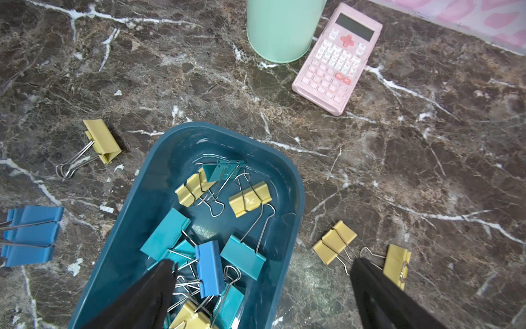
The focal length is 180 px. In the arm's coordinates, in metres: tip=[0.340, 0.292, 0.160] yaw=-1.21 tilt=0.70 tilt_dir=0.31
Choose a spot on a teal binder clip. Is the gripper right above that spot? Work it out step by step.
Teal binder clip: pixel (165, 235)
Spot straight below the gripper: (256, 236)
Offset right in the picture ≈ -0.104 m
Offset up in the picture ≈ 0.003 m
Picture right, in the arm's axes = (cos(yaw), sin(yaw)) = (cos(-1.21), sin(-1.21)) = (0.353, -0.936)
Picture up, in the arm's axes = (-sin(yaw), cos(yaw)) = (0.936, 0.353)
Move = offset right × picture right + offset up × picture up = -0.104 × (0.353, -0.936) + 0.003 × (0.936, 0.353) = (-0.034, 0.098) m
Target = tip + move = (0.340, 0.292) + (-0.034, 0.098) = (0.306, 0.390) m
Length of the move = √((-0.034)² + 0.098²) = 0.104 m
Lined up (within 0.02 m)? 0.104 ≥ 0.02, so no
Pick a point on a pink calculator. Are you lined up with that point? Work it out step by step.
Pink calculator: pixel (326, 80)
Spot straight below the gripper: (256, 236)
Offset right in the picture ≈ 0.098 m
Offset up in the picture ≈ 0.203 m
Picture right, in the arm's axes = (cos(yaw), sin(yaw)) = (cos(-1.21), sin(-1.21)) = (0.353, -0.936)
Picture up, in the arm's axes = (-sin(yaw), cos(yaw)) = (0.936, 0.353)
Move = offset right × picture right + offset up × picture up = 0.098 × (0.353, -0.936) + 0.203 × (0.936, 0.353) = (0.225, -0.020) m
Target = tip + move = (0.340, 0.292) + (0.225, -0.020) = (0.565, 0.272) m
Length of the move = √(0.225² + (-0.020)²) = 0.226 m
Lined up (within 0.02 m)? 0.226 ≥ 0.02, so no
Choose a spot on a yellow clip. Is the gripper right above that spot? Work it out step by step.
Yellow clip: pixel (256, 194)
Spot straight below the gripper: (256, 236)
Offset right in the picture ≈ 0.000 m
Offset up in the picture ≈ 0.047 m
Picture right, in the arm's axes = (cos(yaw), sin(yaw)) = (cos(-1.21), sin(-1.21)) = (0.353, -0.936)
Picture up, in the arm's axes = (-sin(yaw), cos(yaw)) = (0.936, 0.353)
Move = offset right × picture right + offset up × picture up = 0.000 × (0.353, -0.936) + 0.047 × (0.936, 0.353) = (0.044, 0.017) m
Target = tip + move = (0.340, 0.292) + (0.044, 0.017) = (0.384, 0.309) m
Length of the move = √(0.044² + 0.017²) = 0.047 m
Lined up (within 0.02 m)? 0.047 ≥ 0.02, so no
